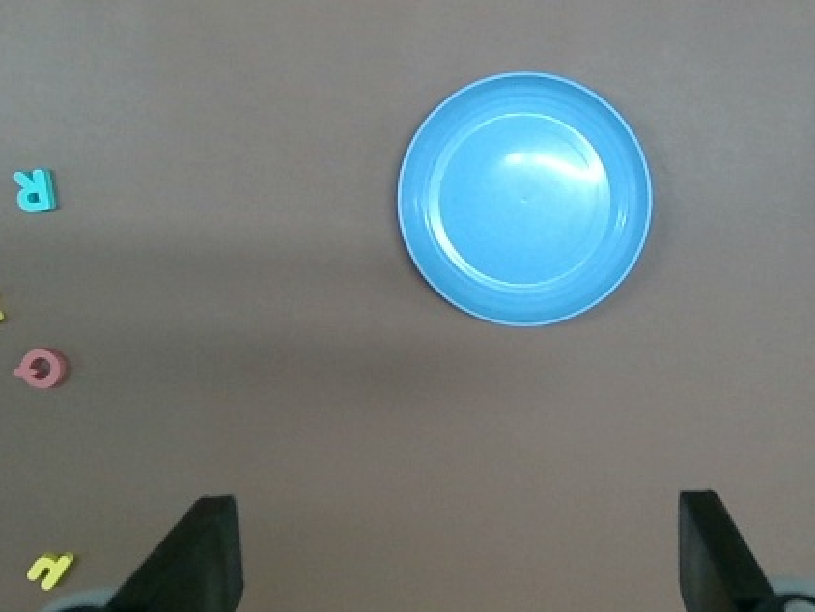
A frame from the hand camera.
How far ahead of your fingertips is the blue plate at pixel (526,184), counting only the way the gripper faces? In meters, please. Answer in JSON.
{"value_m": 0.442}

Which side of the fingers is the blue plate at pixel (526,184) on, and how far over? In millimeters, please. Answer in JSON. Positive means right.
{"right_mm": 28}

